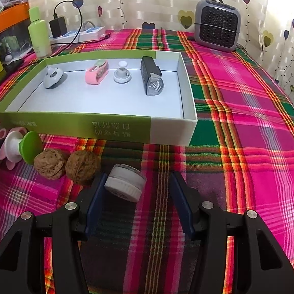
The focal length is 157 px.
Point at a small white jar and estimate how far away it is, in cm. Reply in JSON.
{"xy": [124, 183], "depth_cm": 10.1}
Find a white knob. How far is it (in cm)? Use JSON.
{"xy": [122, 74], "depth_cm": 19.9}
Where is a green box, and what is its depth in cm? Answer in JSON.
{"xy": [97, 128], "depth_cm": 13.6}
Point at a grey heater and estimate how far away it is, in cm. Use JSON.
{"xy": [217, 25], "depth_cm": 26.9}
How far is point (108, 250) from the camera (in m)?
0.090
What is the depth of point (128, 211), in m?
0.109
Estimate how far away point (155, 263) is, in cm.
8.3
